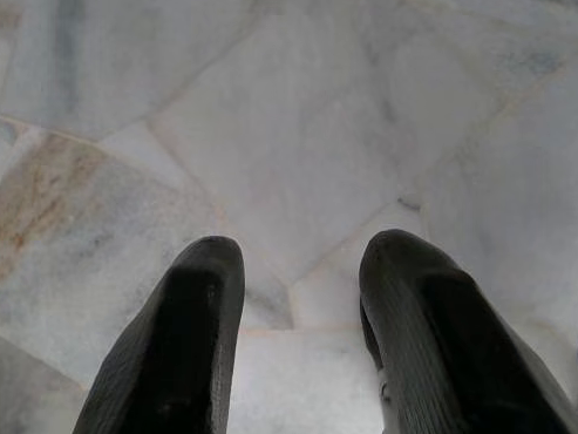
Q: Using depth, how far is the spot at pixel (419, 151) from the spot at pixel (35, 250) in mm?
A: Approx. 577 millimeters
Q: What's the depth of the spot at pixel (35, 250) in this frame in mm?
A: Approx. 703 millimeters
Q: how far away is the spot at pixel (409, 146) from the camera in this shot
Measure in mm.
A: Approx. 660 millimeters
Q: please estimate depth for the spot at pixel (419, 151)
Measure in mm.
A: Approx. 659 millimeters
